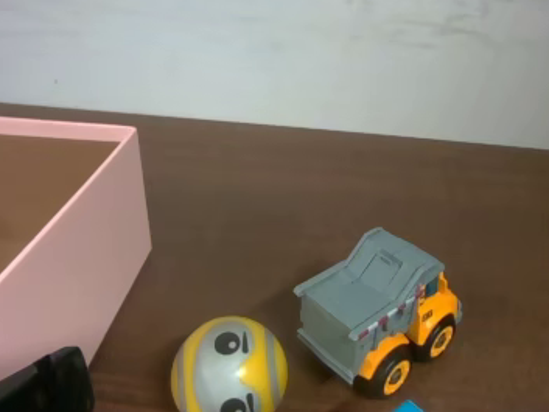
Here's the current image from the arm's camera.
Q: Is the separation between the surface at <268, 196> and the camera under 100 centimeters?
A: Yes
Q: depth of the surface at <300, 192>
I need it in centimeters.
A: Roughly 49.2 centimeters
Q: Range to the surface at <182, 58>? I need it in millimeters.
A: Roughly 606 millimeters
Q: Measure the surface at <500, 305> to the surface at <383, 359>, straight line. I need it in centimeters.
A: Roughly 13.5 centimeters
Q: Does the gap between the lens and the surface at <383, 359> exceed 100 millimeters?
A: Yes
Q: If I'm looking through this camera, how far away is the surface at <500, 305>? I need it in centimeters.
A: Roughly 35.6 centimeters
